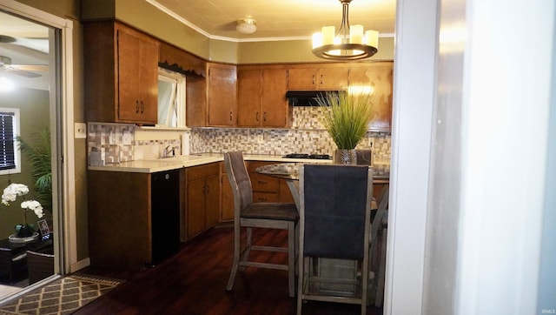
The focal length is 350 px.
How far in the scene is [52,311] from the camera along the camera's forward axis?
7.47 feet

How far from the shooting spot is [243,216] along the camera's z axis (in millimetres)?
2551

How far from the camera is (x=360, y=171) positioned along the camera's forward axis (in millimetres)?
1957

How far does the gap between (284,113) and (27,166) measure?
3.81m

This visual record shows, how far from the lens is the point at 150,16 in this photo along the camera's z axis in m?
3.37

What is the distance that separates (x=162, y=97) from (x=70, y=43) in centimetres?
151

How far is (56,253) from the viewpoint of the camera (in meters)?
2.85

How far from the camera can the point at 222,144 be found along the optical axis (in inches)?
205

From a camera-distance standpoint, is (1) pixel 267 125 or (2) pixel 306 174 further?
(1) pixel 267 125

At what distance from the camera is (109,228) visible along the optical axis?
3014 millimetres

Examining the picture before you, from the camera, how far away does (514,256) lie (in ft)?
1.28

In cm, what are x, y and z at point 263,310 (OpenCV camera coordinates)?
(-10, 101, 232)

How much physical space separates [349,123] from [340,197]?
23.8 inches

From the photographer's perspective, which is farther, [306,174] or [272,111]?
[272,111]

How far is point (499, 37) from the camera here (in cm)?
37

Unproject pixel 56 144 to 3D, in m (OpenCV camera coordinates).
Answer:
(-1.76, -0.10, 2.79)

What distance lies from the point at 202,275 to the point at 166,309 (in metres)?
0.57

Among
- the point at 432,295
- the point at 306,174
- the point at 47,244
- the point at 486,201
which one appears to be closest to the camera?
the point at 486,201

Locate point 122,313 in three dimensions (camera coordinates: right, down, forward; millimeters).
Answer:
(-1009, 1009, 2266)

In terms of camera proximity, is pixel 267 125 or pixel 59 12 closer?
pixel 59 12

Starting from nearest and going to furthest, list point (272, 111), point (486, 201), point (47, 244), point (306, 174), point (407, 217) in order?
point (486, 201), point (407, 217), point (306, 174), point (47, 244), point (272, 111)

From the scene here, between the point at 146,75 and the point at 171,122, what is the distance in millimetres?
1173

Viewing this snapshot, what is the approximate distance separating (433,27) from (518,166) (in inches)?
17.9
